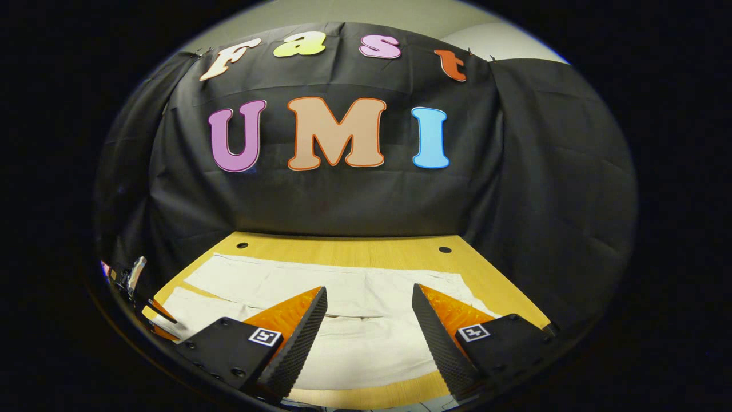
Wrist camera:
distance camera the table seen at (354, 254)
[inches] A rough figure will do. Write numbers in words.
Twenty-five inches
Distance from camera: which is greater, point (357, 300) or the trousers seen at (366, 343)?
Point (357, 300)
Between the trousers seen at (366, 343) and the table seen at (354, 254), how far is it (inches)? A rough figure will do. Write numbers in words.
Fifteen inches
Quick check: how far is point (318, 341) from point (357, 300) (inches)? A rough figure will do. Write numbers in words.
Seven inches
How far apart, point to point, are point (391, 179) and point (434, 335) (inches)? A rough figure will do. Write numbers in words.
Twenty-seven inches
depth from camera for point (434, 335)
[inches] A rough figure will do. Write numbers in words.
Three inches
